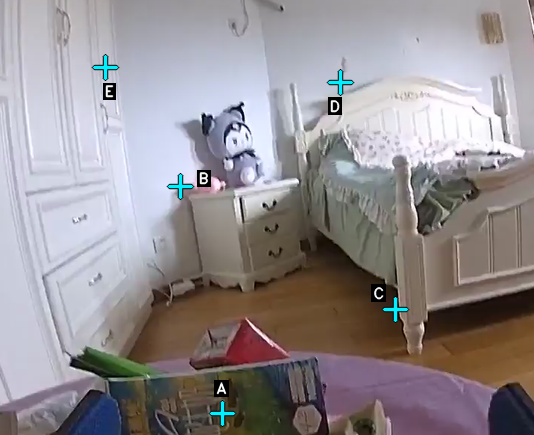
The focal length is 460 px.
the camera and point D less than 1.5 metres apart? No.
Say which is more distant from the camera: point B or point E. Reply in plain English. Point B is the farther one.
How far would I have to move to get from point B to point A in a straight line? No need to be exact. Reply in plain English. About 2.7 metres, straight-line.
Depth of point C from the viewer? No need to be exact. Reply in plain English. It's 2.0 metres away.
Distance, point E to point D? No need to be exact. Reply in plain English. Somewhere around 2.0 metres.
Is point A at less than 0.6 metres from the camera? Yes.
